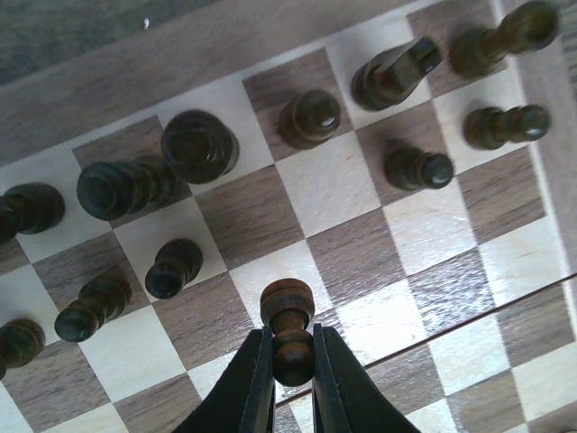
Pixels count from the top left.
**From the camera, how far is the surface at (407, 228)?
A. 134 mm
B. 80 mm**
A. 134 mm

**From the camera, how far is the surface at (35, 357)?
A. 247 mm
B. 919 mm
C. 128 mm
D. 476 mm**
C. 128 mm

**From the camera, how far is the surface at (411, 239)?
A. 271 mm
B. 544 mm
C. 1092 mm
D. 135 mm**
D. 135 mm

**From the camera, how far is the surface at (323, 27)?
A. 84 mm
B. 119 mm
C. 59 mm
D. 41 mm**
B. 119 mm

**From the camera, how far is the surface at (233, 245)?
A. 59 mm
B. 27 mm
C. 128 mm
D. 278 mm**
C. 128 mm

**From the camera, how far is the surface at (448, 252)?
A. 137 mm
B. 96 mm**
A. 137 mm

